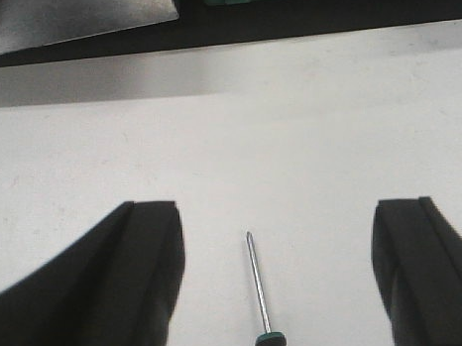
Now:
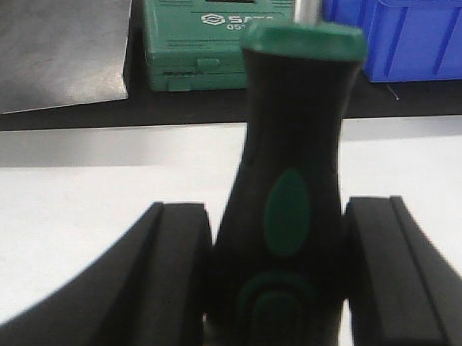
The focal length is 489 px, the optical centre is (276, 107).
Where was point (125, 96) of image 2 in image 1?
[175, 16]
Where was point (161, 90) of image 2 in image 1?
[216, 4]
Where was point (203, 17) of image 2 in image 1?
out of view
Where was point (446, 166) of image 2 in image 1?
out of view
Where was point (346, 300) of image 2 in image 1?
on the gripper
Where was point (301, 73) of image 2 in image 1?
moved
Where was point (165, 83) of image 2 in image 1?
out of view
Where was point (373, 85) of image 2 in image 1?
out of view
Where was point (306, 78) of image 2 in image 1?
moved
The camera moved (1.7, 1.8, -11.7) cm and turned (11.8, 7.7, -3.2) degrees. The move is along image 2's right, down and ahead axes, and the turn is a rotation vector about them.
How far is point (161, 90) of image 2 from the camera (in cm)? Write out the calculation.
In image 1: (216, 4)
Lens distortion: small
With the camera's turn undone = (216, 4) rotated by (-11.8, -7.7, 3.2) degrees = (153, 100)
Disparity in y = 100 - 90 = 10 px
Pixels from centre = 100 - 107 = -7 px
Depth = (focal length * move down - pixels from centre * move ahead) / disparity = (489 * 1.8 - (-7) * (-11.7)) / 10 = (880.2 - 81.9) / 10 = 798.3 / 10 = 79.8 cm
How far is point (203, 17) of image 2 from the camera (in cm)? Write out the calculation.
In image 1: out of view, so can't triangulate
Estimated depth ≈ 88.4 cm
